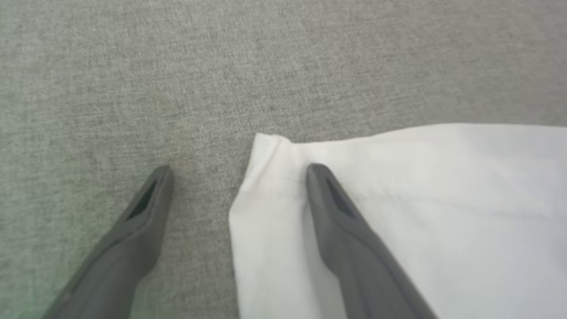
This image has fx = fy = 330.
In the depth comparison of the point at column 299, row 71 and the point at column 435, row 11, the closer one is the point at column 299, row 71.
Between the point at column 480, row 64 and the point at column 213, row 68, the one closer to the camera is the point at column 213, row 68.
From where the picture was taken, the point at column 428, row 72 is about 6 inches away.
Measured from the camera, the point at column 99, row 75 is 4 inches away.
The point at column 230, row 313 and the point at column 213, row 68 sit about 3 inches from each other.
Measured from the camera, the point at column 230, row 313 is 4 inches away.
